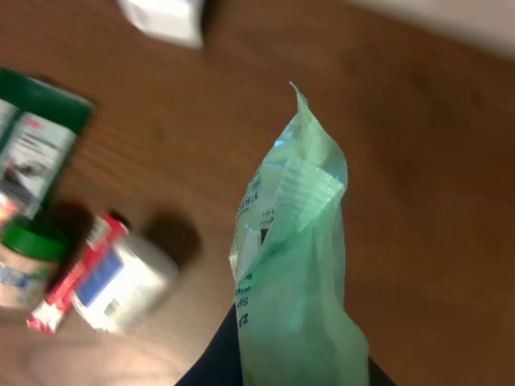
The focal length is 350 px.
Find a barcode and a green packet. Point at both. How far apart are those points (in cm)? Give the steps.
Barcode: pixel (97, 235), depth ≈ 41.4 cm
Green packet: pixel (20, 127), depth ≈ 43.0 cm
Offset in the image plane ≈ 16.9 cm
Depth offset = 43.0 − 41.4 = 1.6 cm
Straight-line distance = √(offset in the image plane² + depth offset²) = √(16.9² + 1.6²) = 17.0 cm
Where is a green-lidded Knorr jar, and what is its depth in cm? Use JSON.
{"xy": [23, 257], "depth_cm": 36.3}
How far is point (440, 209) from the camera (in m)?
0.439
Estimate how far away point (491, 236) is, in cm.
43.6
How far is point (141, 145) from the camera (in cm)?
44.2
